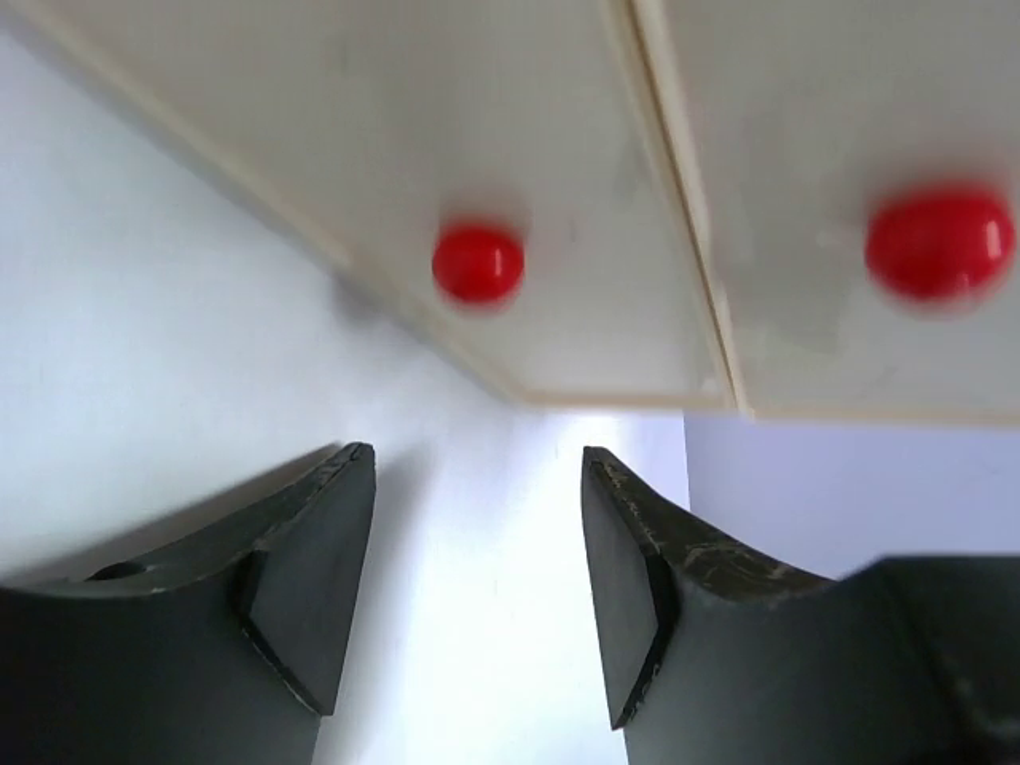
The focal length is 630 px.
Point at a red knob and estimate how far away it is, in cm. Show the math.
Position in the image: (941, 243)
Opposite edges: (940, 188), (940, 303)
Size in pixels = 303 − 188 = 115 px
Actual size ≈ 1.6 cm
Distance = focal length × actual size / size in pixels = 630 × 1.6 / 115 = 8.8 cm
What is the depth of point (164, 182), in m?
0.104
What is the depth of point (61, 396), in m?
0.089
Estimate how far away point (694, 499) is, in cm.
70.0
